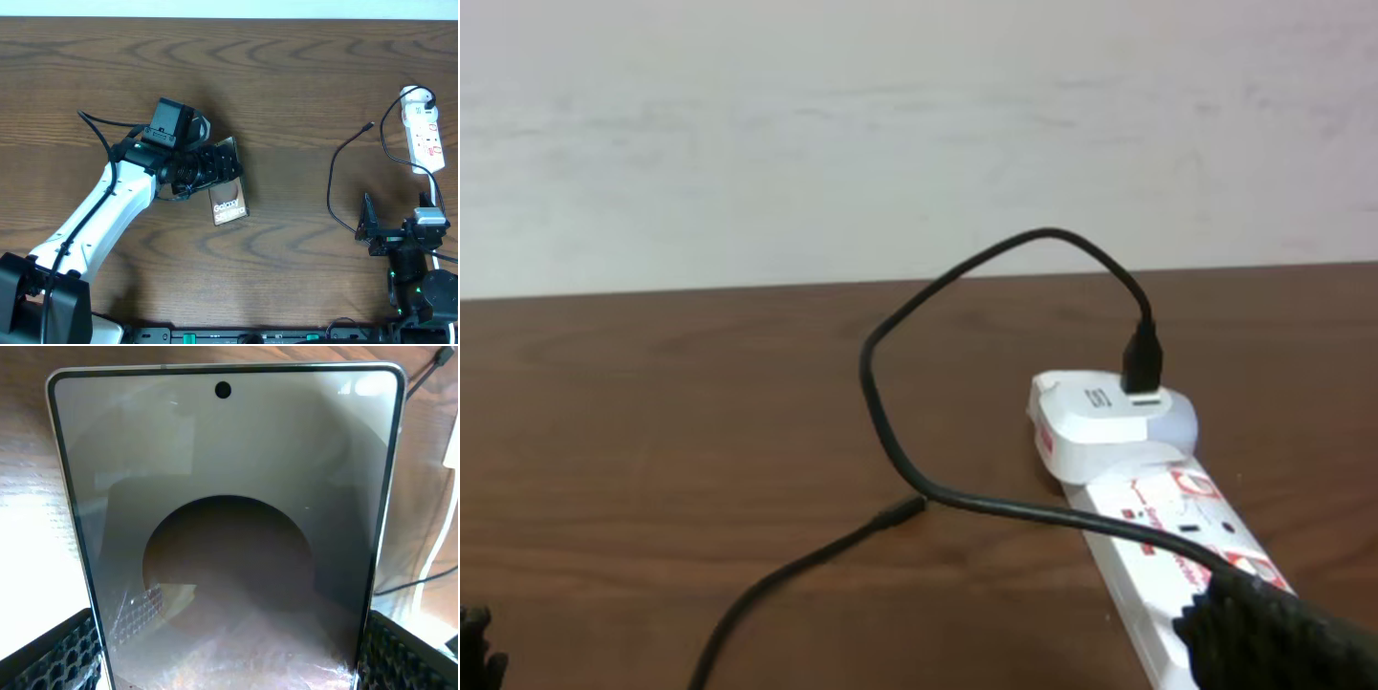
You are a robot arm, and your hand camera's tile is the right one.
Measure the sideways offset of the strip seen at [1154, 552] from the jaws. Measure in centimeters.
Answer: right: 14.0 cm
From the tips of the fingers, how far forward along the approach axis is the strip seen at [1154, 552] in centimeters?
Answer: 17.2 cm
